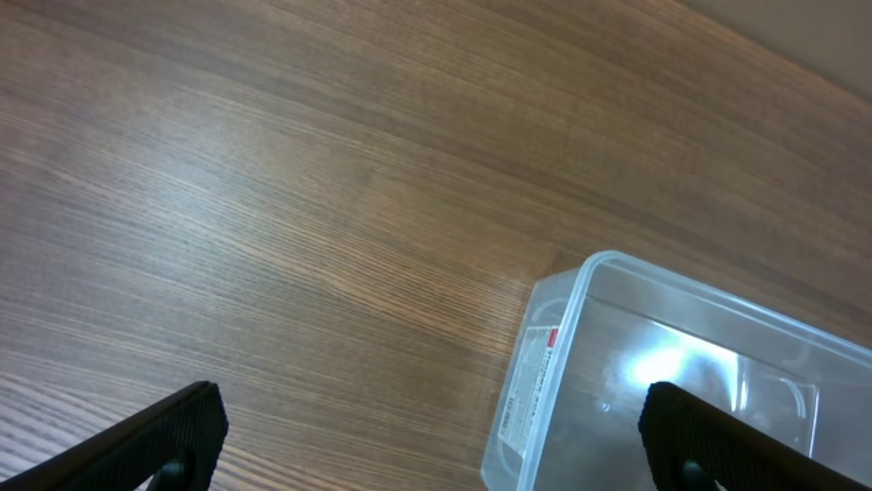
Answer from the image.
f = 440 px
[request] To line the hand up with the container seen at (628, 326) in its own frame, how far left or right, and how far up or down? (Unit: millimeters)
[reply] 162 mm right, 151 mm down
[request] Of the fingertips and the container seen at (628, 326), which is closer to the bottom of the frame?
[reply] the fingertips
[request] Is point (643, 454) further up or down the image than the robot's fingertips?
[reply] down
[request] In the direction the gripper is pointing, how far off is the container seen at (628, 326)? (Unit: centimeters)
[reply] 23.3 cm
